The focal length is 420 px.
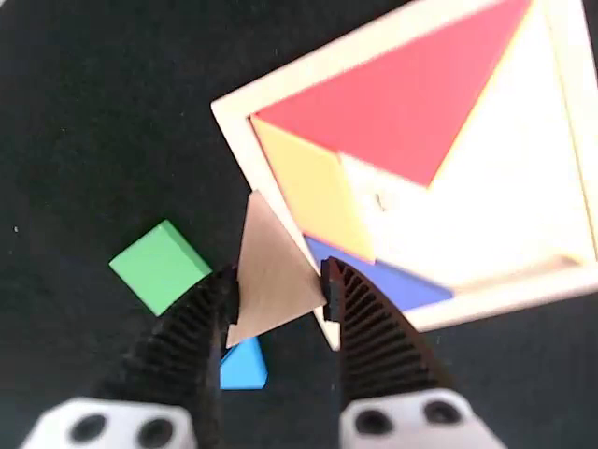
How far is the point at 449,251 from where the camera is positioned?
178mm

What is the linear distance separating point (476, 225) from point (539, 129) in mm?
42

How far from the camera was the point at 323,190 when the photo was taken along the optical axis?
0.172m

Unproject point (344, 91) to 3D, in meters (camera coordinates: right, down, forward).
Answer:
(0.013, -0.048, 0.153)

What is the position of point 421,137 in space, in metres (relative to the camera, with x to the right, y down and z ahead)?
(0.042, -0.032, 0.157)

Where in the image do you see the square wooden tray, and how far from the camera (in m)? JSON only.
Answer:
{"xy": [322, 74], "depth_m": 0.151}

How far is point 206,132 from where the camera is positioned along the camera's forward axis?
16.9cm

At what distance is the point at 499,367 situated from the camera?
8.03 inches

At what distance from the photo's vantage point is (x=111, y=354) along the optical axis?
0.229 m

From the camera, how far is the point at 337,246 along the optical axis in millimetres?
183

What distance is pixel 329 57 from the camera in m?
0.148

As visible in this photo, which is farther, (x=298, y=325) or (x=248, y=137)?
(x=298, y=325)

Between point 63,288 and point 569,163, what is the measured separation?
234 mm

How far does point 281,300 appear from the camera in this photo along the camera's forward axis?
0.122m

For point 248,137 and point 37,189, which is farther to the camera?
point 37,189

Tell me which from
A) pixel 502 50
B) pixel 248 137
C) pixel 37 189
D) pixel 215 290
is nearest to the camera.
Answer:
pixel 215 290

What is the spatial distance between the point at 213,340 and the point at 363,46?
0.109 m

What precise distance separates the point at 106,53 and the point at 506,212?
16.7cm
